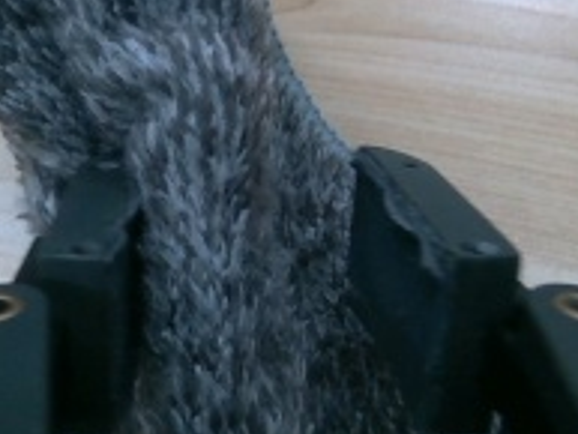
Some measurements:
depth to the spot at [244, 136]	9 centimetres
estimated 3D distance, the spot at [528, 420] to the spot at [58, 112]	8 centimetres
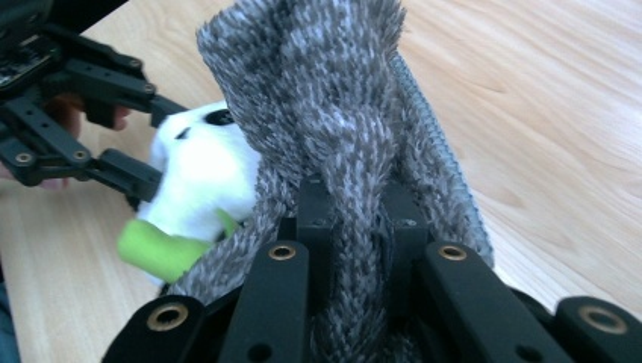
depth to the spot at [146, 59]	35 centimetres
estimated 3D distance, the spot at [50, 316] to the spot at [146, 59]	26 centimetres
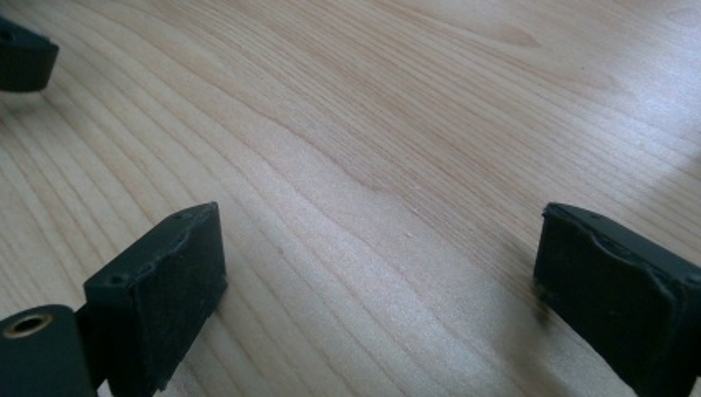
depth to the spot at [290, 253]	10 centimetres
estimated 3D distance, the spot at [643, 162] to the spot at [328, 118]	11 centimetres
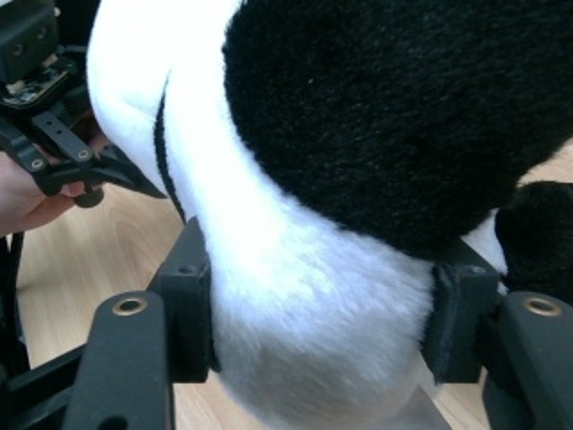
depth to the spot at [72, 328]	33 centimetres
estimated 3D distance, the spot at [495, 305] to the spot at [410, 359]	2 centimetres
